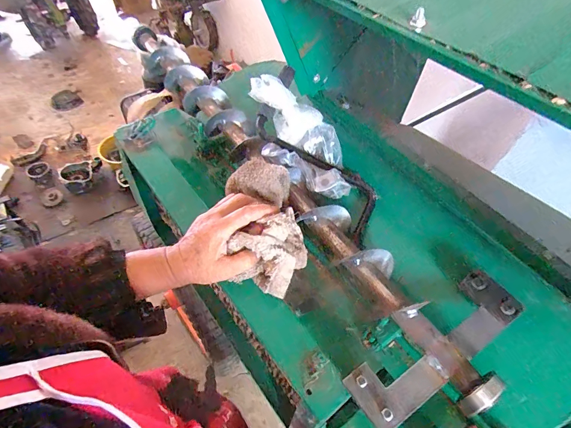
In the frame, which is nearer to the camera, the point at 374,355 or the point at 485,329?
the point at 485,329

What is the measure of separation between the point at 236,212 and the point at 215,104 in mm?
325

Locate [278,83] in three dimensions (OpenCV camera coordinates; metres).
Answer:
(-0.010, -0.190, 0.508)

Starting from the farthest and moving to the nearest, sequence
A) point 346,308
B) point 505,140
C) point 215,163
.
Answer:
point 505,140 > point 215,163 > point 346,308

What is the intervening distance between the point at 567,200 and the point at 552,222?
246mm

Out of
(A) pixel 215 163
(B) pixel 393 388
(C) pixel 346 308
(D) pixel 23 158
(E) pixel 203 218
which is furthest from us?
(D) pixel 23 158

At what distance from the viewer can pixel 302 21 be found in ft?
1.66

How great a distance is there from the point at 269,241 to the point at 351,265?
4.20 inches

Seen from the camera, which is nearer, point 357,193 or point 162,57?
point 357,193

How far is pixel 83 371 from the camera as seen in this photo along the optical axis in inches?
10.23

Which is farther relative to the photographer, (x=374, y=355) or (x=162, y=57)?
(x=162, y=57)

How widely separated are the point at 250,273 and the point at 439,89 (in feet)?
3.41

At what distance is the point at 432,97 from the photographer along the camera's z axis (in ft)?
3.92

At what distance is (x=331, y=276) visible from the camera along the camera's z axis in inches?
19.66

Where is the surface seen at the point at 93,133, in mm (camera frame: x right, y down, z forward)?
(-1375, -578, 2472)

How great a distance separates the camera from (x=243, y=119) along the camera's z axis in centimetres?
59.8

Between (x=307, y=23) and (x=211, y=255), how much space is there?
36.1 centimetres

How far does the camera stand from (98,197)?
2099mm

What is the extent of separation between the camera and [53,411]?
0.21 m

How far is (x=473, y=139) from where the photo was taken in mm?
1205

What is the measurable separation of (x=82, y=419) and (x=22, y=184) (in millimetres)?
2257

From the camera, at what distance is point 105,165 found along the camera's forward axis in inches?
84.43

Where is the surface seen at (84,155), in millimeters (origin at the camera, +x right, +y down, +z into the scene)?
(-1300, -379, 2231)
